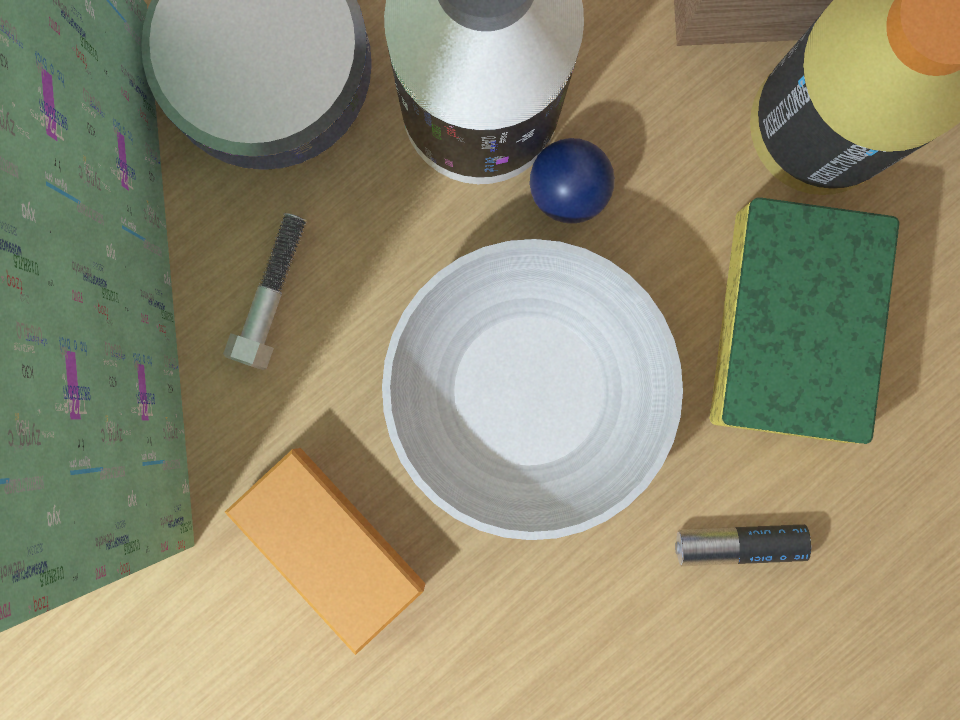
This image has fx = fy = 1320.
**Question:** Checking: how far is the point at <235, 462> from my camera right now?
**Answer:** around 52.1 cm

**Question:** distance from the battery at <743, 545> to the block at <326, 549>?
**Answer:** around 16.0 cm

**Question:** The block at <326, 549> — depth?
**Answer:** around 49.3 cm

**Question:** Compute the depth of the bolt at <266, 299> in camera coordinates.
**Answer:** around 51.2 cm

